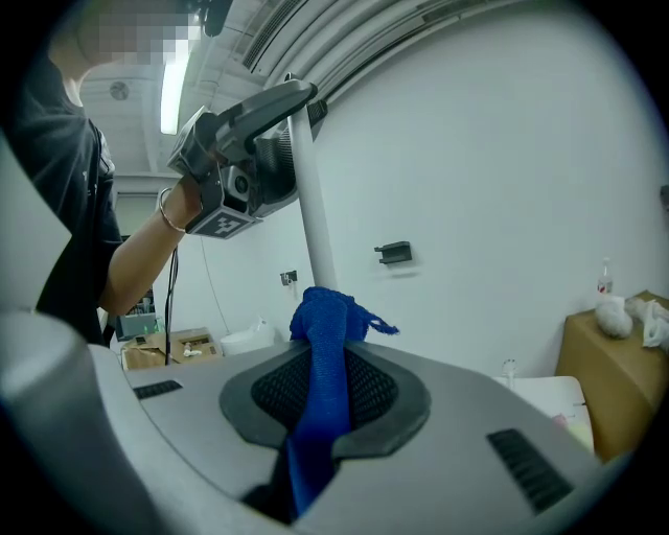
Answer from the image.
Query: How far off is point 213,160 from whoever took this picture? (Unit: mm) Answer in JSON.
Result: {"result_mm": 92}
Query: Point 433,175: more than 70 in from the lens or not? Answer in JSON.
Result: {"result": false}
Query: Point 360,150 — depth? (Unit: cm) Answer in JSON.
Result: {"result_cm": 99}
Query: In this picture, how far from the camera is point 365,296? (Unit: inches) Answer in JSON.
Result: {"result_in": 40}
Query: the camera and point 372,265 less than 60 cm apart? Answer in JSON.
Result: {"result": false}
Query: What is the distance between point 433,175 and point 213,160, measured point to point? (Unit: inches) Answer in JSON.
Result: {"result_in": 37}
